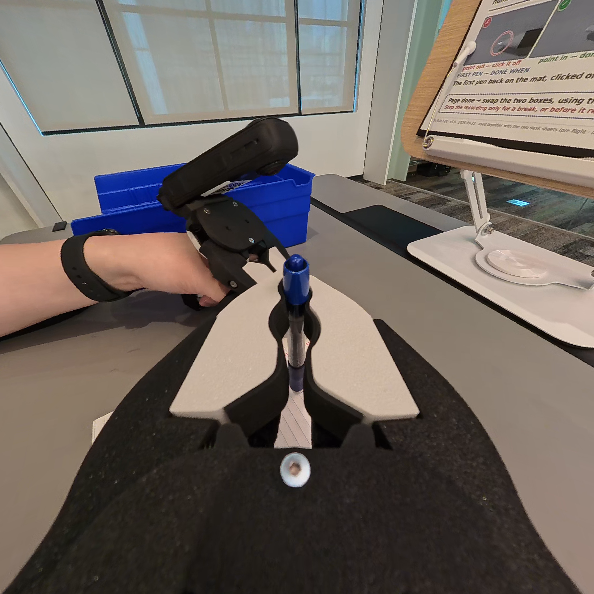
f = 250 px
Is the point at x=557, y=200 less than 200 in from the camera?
Yes
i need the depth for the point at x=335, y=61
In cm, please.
262.1 cm
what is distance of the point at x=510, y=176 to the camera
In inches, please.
8.9 in
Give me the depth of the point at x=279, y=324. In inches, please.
3.9 in
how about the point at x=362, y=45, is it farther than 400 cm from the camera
No
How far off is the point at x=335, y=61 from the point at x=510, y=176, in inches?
132.8 in
